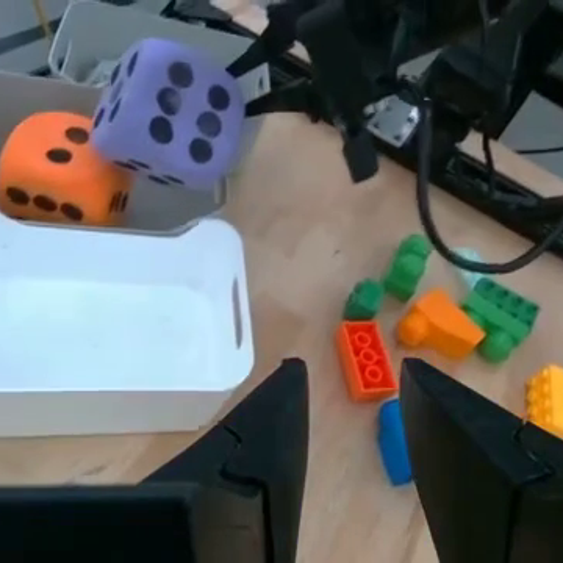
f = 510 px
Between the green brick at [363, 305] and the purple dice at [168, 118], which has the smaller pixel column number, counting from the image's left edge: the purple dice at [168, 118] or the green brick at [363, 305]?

the purple dice

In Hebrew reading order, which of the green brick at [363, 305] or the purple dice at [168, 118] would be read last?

the purple dice

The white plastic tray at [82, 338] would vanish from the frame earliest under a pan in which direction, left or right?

right

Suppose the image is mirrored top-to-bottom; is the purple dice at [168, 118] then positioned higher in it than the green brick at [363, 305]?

no

